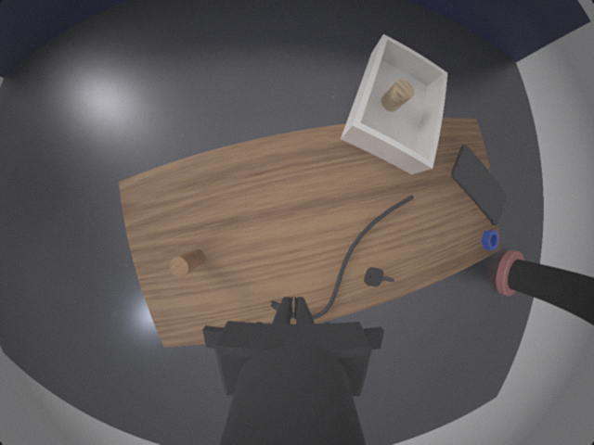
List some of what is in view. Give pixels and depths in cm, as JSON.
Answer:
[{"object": "key", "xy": [375, 277], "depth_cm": 28.2}, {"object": "phone", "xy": [479, 184], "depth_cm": 29.0}, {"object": "cylinder", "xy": [187, 262], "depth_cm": 20.8}, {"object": "nut", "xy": [486, 239], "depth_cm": 28.9}, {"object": "tray", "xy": [405, 120], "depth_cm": 28.0}]

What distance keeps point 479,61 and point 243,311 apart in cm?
65.8

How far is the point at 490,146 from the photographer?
30.1cm

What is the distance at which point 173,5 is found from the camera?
241mm

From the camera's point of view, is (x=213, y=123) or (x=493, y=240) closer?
(x=213, y=123)

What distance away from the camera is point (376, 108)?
27.5 centimetres

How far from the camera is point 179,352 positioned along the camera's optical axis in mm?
266

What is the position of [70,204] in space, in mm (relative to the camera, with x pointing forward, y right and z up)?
(241, -368, 29)

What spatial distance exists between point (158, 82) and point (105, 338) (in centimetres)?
41.6

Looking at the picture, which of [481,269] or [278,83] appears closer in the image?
[278,83]

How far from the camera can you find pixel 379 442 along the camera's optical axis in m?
0.306

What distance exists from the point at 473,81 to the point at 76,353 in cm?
95.1

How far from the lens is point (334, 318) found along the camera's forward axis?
0.283 m

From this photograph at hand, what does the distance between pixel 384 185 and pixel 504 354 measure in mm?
547

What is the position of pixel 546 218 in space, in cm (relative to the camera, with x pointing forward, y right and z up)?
(133.0, 252.2, 4.2)

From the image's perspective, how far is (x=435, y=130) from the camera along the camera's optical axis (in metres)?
0.237

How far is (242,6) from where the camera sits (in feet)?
0.835

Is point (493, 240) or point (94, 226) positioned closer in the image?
point (94, 226)
